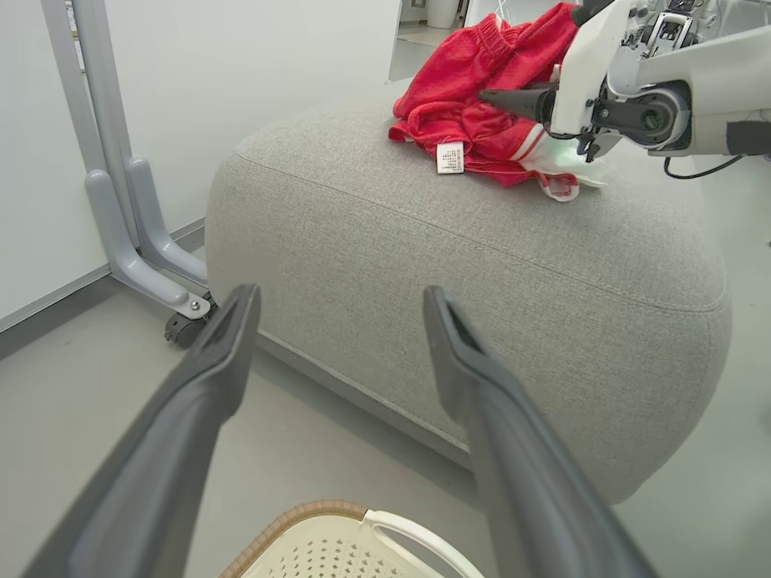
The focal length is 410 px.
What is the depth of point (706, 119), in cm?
26.9
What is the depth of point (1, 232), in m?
0.553
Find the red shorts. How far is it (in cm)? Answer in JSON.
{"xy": [463, 89], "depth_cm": 41.2}
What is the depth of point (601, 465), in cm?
38.9
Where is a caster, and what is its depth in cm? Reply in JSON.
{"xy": [182, 331], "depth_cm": 68.6}
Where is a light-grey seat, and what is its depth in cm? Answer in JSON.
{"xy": [463, 263], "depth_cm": 38.2}
